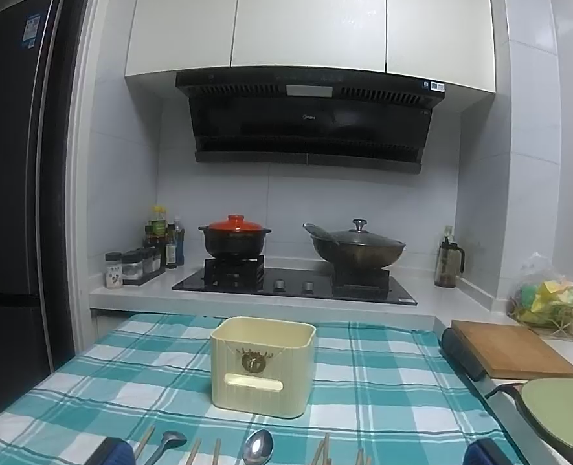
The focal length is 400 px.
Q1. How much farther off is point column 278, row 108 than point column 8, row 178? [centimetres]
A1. Point column 278, row 108 is farther by 36.1cm.

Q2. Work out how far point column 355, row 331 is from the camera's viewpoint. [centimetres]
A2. It's 103.4cm away.

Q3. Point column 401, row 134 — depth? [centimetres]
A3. 143.0cm from the camera.

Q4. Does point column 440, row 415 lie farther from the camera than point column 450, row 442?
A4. Yep

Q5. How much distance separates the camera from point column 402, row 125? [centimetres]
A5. About 140.9cm.

